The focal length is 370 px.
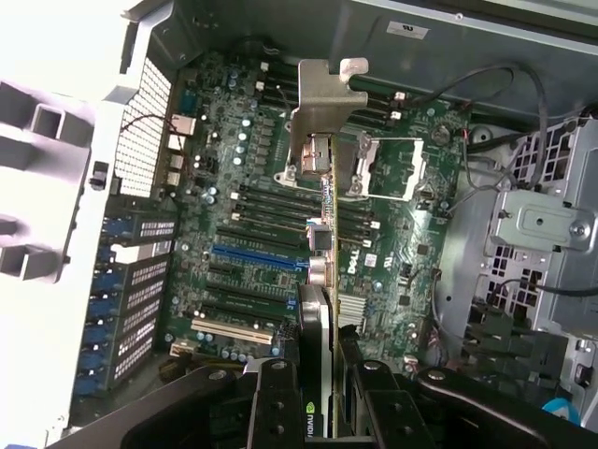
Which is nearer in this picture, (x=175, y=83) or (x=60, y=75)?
(x=175, y=83)

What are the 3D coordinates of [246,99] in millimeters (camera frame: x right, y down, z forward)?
(-55, -137, 388)

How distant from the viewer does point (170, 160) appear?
14.71 inches

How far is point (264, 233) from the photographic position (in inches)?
15.41

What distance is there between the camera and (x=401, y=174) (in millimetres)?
394

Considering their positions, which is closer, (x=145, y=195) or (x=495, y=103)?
(x=145, y=195)

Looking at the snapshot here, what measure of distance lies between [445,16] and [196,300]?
1.106ft

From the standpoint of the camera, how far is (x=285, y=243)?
0.392 m

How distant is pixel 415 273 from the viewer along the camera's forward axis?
1.299ft

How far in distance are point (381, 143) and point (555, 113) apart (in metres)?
0.178

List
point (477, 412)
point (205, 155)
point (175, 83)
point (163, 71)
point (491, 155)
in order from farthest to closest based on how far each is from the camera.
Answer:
point (491, 155) → point (205, 155) → point (175, 83) → point (163, 71) → point (477, 412)

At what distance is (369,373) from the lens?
0.354ft

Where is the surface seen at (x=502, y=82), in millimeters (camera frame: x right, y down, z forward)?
(186, -133, 331)

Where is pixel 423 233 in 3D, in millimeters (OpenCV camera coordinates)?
(135, 4, 396)

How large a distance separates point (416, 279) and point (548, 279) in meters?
0.121

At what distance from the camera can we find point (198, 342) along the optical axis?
0.392m

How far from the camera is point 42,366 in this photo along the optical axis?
0.411 meters

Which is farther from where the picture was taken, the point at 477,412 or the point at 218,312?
the point at 218,312

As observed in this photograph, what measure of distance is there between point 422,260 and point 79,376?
1.089 ft

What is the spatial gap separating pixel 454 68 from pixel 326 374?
0.301 m

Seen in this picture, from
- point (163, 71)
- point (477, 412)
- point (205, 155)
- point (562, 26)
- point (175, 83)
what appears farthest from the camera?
point (205, 155)

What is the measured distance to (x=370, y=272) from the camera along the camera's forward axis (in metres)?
0.396

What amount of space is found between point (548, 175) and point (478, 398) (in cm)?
33.4
